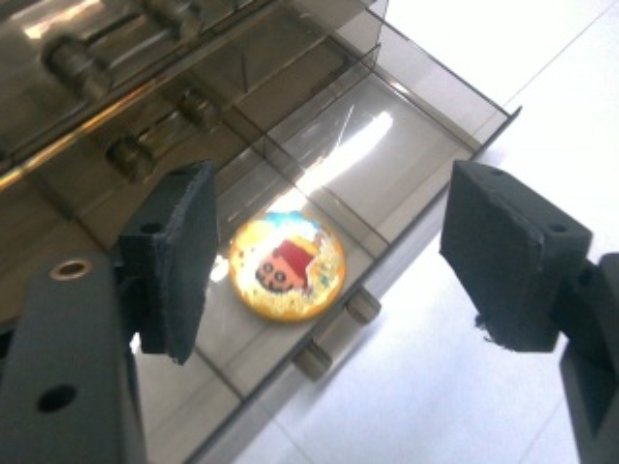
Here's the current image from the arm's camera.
Between the round yellow badge at pixel <289, 263> and point <99, 159>, what's closest to the camera? -> Point <99, 159>
What is the distance between the camera and point <432, 169>, in cm? -> 18.6 cm
How far is point <223, 318> from where the picture was taken, in cm? -> 15.3 cm
Tell me how far it is between the round yellow badge at pixel <289, 263> and point <403, 184>. Use cm. -> 6.3 cm
Which would the camera see as farther away: point <244, 111> or point <403, 184>? -> Point <403, 184>
What's the 3D distance point <0, 29> to point <99, 159>, in cm? -> 4.4 cm
